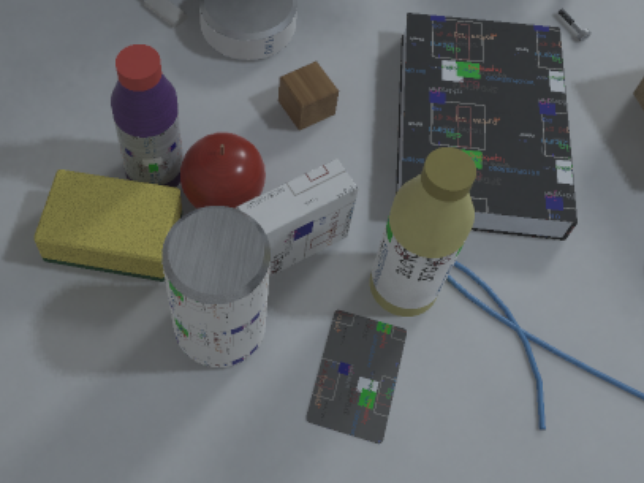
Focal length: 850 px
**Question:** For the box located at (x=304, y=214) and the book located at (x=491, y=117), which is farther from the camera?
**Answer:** The book

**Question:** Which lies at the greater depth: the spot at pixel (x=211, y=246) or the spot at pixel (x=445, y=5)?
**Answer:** The spot at pixel (x=445, y=5)

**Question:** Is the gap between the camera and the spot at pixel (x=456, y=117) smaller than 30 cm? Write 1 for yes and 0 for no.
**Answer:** 0

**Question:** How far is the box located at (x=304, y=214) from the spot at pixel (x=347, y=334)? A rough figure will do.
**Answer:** About 10 cm

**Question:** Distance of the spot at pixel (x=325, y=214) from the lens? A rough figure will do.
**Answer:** About 60 cm

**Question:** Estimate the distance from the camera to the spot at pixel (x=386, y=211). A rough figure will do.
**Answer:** About 68 cm

